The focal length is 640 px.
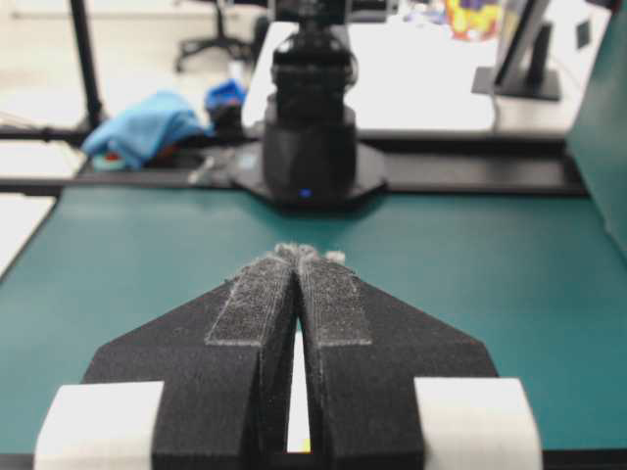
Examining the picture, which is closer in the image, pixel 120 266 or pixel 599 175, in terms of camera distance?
pixel 120 266

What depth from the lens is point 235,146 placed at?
3.161 feet

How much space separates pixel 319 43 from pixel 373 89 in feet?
1.574

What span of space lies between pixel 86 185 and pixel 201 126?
19.6 cm

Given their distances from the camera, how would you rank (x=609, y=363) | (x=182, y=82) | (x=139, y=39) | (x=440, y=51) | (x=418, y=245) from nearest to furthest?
(x=609, y=363) < (x=418, y=245) < (x=440, y=51) < (x=182, y=82) < (x=139, y=39)

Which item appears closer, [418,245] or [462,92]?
[418,245]

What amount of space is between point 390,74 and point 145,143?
1.842ft

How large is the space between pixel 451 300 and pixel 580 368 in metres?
0.136

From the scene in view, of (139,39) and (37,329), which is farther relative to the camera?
(139,39)

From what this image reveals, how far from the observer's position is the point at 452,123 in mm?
1031

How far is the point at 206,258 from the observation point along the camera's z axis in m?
0.698

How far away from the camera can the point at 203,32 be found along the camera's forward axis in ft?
13.221

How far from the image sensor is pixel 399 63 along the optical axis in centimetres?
132.9

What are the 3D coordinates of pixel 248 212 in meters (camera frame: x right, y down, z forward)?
(-0.076, -0.039, 0.787)

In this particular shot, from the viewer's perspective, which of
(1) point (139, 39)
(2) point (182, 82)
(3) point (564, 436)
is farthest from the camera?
(1) point (139, 39)

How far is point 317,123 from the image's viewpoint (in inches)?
29.91

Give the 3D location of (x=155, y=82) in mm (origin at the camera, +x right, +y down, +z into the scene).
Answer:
(-765, -803, 3161)

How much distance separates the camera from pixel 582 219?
782 mm

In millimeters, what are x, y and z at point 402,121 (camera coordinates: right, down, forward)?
(151, -199, 1035)

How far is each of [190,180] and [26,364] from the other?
1.214 ft

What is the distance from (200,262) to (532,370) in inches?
13.88

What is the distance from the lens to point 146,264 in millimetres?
685

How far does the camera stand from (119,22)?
427.1 cm
